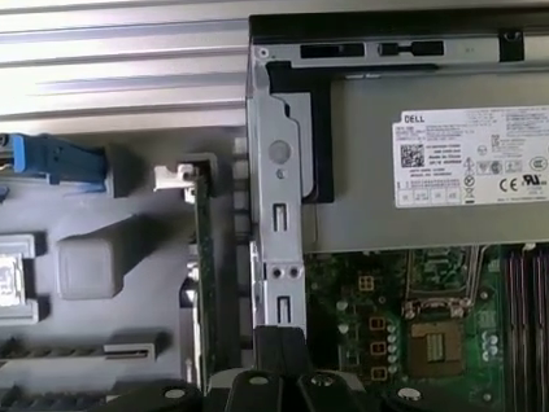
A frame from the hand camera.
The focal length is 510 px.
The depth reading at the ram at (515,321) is 0.380 meters.
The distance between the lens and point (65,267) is 0.233 meters.
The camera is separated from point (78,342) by 0.369 meters.
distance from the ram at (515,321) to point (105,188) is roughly 0.304 meters
